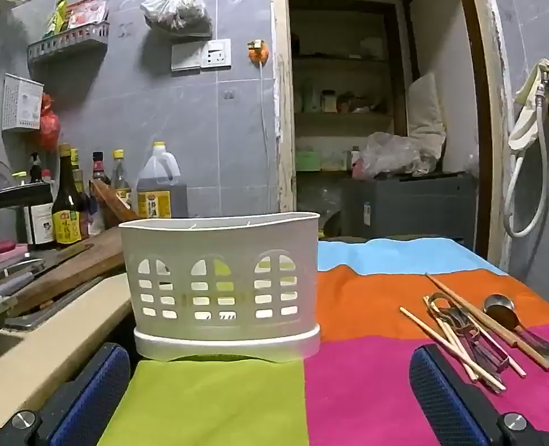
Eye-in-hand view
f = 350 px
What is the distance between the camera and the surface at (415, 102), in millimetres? 1813 mm.
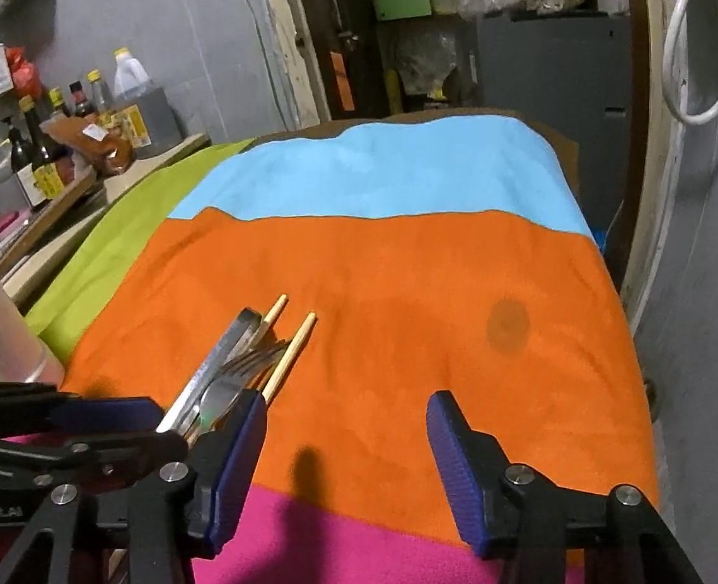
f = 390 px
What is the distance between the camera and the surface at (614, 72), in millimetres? 760 mm.
